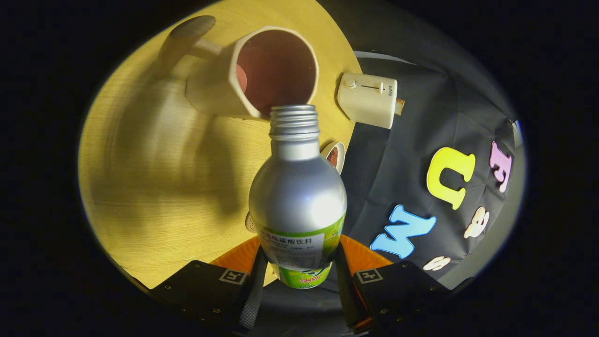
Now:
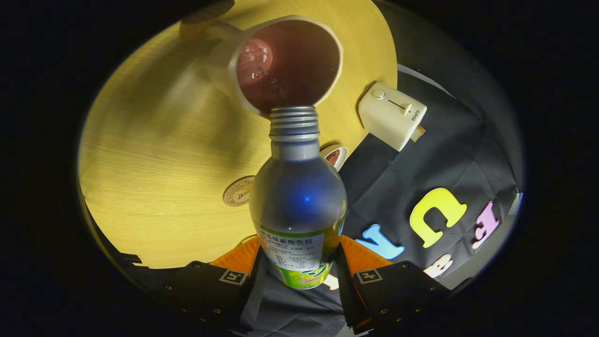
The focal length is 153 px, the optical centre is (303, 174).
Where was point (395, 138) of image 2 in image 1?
[382, 118]
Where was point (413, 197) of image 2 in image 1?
[421, 166]
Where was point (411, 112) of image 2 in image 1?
[385, 89]
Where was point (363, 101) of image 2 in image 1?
[339, 94]
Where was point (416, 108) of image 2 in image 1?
[388, 84]
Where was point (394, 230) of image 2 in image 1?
[418, 204]
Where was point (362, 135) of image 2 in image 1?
[350, 127]
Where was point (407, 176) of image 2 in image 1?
[407, 149]
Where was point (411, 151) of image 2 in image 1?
[401, 125]
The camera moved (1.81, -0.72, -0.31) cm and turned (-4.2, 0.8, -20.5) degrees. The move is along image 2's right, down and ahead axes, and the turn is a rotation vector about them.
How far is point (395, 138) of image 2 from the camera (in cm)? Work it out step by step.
Same point in image 1: (382, 118)
Lens distortion: too large to triangulate
Depth by eye ≈ 35.7 cm
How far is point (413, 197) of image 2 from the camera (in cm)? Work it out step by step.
Same point in image 1: (421, 166)
Lens distortion: too large to triangulate
Depth by eye ≈ 56.2 cm
